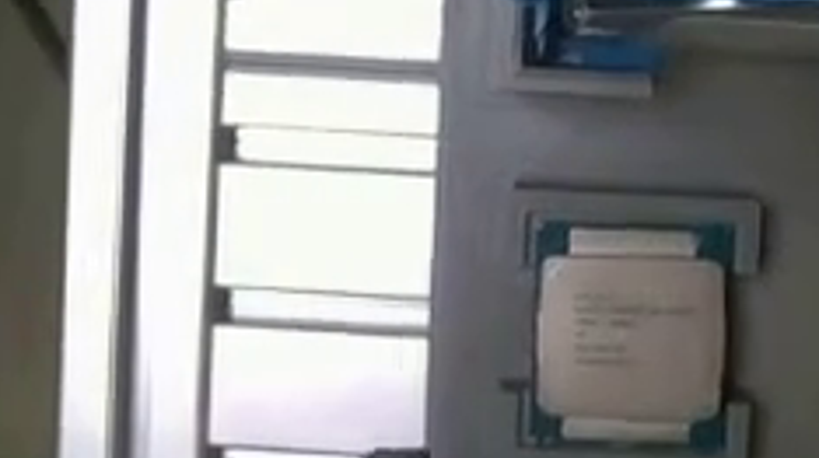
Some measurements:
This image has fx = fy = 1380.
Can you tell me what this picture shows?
A blurry close-up shows a square silvery computer chip in a grey holder, with a row of bright white panels to its left and part of a shiny blue and silver object at the top right.
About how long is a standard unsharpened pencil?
A standard unsharpened pencil is about 19 centimetres long.
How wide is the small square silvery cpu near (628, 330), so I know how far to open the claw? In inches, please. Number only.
1.7
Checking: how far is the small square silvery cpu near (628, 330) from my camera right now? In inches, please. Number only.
12.3
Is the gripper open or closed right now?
I can't tell, because the gripper's fingers aren't clearly visible in this view.
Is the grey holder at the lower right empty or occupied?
Occupied
